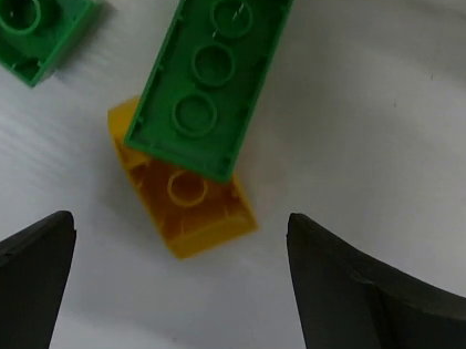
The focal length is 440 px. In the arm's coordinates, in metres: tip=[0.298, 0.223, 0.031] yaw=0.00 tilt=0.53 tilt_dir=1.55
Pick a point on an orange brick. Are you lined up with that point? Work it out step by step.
Orange brick: at (192, 204)
Spot straight below the gripper: (178, 222)
Offset right in the picture ≈ 0.004 m
Offset up in the picture ≈ 0.008 m
Picture right, in the arm's axes = (cos(yaw), sin(yaw)) = (cos(0.00), sin(0.00)) = (1.000, 0.000)
Picture up, in the arm's axes = (-sin(yaw), cos(yaw)) = (0.000, 1.000)
Move = offset right · picture right + offset up · picture up = 0.004 · (1.000, 0.000) + 0.008 · (0.000, 1.000) = (0.004, 0.008) m
New position = tip + move = (0.298, 0.223) + (0.004, 0.008) = (0.302, 0.231) m
Length of the move = √(0.004² + 0.008²) = 0.009 m
Lined up (within 0.02 m)? 0.009 < 0.02, so yes
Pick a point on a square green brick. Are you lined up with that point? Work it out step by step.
Square green brick: at (21, 3)
Spot straight below the gripper: (178, 222)
Offset right in the picture ≈ -0.045 m
Offset up in the picture ≈ 0.071 m
Picture right, in the arm's axes = (cos(yaw), sin(yaw)) = (cos(0.00), sin(0.00)) = (1.000, 0.000)
Picture up, in the arm's axes = (-sin(yaw), cos(yaw)) = (0.000, 1.000)
Move = offset right · picture right + offset up · picture up = -0.045 · (1.000, 0.000) + 0.071 · (0.000, 1.000) = (-0.045, 0.071) m
New position = tip + move = (0.298, 0.223) + (-0.045, 0.071) = (0.253, 0.294) m
Length of the move = √((-0.045)² + 0.071²) = 0.084 m
Lined up (within 0.02 m)? 0.084 ≥ 0.02, so no
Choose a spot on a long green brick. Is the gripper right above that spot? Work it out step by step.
Long green brick: at (210, 62)
Spot straight below the gripper: (178, 222)
Offset right in the picture ≈ 0.010 m
Offset up in the picture ≈ 0.054 m
Picture right, in the arm's axes = (cos(yaw), sin(yaw)) = (cos(0.00), sin(0.00)) = (1.000, 0.000)
Picture up, in the arm's axes = (-sin(yaw), cos(yaw)) = (0.000, 1.000)
Move = offset right · picture right + offset up · picture up = 0.010 · (1.000, 0.000) + 0.054 · (0.000, 1.000) = (0.010, 0.054) m
New position = tip + move = (0.298, 0.223) + (0.010, 0.054) = (0.308, 0.277) m
Length of the move = √(0.010² + 0.054²) = 0.055 m
Lined up (within 0.02 m)? 0.055 ≥ 0.02, so no
